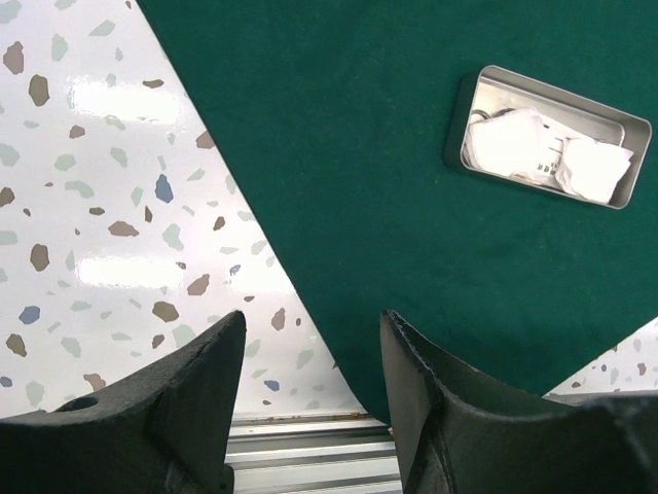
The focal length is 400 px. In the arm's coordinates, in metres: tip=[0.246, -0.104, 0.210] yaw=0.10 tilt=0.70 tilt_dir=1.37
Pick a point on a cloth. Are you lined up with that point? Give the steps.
Cloth: at (323, 98)
Where the gripper would land, going straight down: (265, 238)
Offset right in the image ≈ 0.050 m
Offset up in the image ≈ 0.115 m
Image right, in the arm's axes = (cos(yaw), sin(yaw)) = (cos(0.10), sin(0.10)) = (0.995, 0.100)
Image up, in the arm's axes = (-sin(yaw), cos(yaw)) = (-0.100, 0.995)
Move = offset right × image right + offset up × image up = 0.050 × (0.995, 0.100) + 0.115 × (-0.100, 0.995) = (0.038, 0.119) m
New position = tip + move = (0.246, -0.104) + (0.038, 0.119) = (0.284, 0.015) m
Distance to move = √(0.038² + 0.119²) = 0.125 m
Lined up (within 0.02 m)? 0.125 ≥ 0.02, so no
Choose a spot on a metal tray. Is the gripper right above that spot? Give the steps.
Metal tray: at (491, 92)
Where the gripper would land, going straight down: (265, 238)
Offset right in the image ≈ 0.207 m
Offset up in the image ≈ 0.129 m
Image right, in the arm's axes = (cos(yaw), sin(yaw)) = (cos(0.10), sin(0.10)) = (0.995, 0.100)
Image up, in the arm's axes = (-sin(yaw), cos(yaw)) = (-0.100, 0.995)
Move = offset right × image right + offset up × image up = 0.207 × (0.995, 0.100) + 0.129 × (-0.100, 0.995) = (0.193, 0.149) m
New position = tip + move = (0.246, -0.104) + (0.193, 0.149) = (0.439, 0.045) m
Distance to move = √(0.193² + 0.149²) = 0.244 m
Lined up (within 0.02 m)? 0.244 ≥ 0.02, so no
